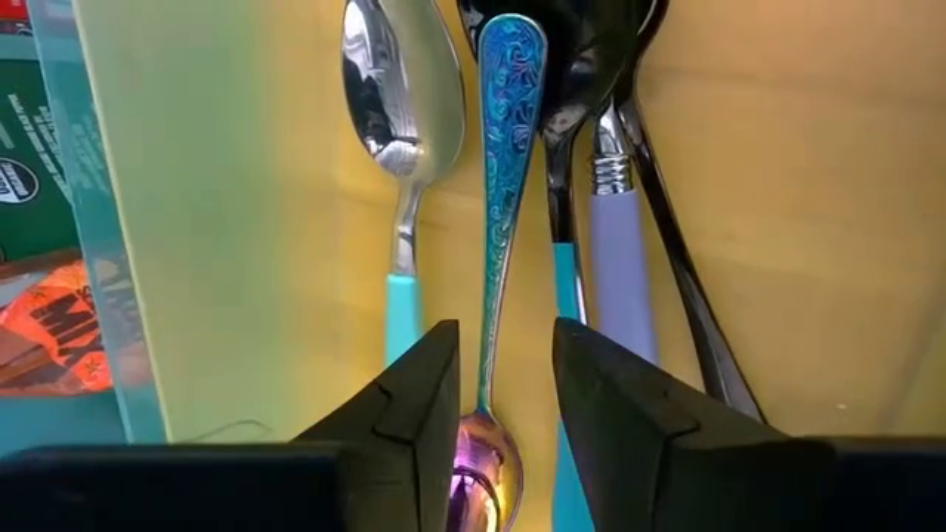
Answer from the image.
To centre the lavender handle at (621,266), which direction would be productive to pan, right or left?
Answer:
right
Picture a shutter sliding up over the image from the bottom. Which gets covered first: the lavender handle at (621,266) or the teal-handled silver spoon at (395,133)?
Answer:
the lavender handle
In a left-right flipped copy of this picture, which side would the teal-handled silver spoon at (395,133) be on relative to the lavender handle at (621,266), left or right?
Answer:
right
